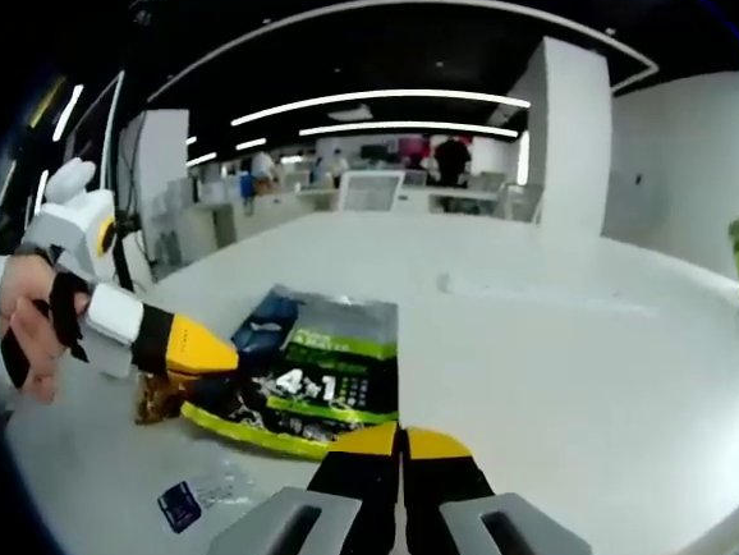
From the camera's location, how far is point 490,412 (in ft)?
0.41

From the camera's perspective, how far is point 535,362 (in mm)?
156

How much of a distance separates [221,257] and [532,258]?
0.54 m

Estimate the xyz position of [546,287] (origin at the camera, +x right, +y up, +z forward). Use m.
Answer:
(0.211, -0.008, 0.277)

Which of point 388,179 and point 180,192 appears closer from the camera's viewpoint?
point 388,179

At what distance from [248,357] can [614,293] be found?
0.42 m

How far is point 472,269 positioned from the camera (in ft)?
1.10

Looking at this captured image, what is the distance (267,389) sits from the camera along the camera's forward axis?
139 mm

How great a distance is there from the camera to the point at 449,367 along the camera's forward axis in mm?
163

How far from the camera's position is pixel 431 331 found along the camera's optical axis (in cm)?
20.4

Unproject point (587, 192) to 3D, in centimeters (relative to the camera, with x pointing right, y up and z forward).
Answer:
(202.6, 88.1, 188.1)

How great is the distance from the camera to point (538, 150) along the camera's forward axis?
6.861ft

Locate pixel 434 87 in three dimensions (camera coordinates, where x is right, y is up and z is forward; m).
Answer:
(0.850, 2.868, 3.251)

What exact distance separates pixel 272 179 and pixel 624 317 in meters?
2.78

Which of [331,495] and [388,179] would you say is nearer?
[331,495]

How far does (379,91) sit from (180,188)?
10.014 ft

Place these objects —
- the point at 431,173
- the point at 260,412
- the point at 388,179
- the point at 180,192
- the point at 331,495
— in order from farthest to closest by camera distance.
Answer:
1. the point at 431,173
2. the point at 180,192
3. the point at 388,179
4. the point at 260,412
5. the point at 331,495

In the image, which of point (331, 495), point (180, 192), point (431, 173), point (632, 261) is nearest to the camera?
point (331, 495)

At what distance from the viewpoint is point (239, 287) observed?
30.8cm

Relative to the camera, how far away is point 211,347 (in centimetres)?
12.8

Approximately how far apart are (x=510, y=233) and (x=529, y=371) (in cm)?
50.2

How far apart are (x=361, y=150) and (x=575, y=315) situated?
418.2cm

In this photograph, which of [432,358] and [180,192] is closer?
[432,358]
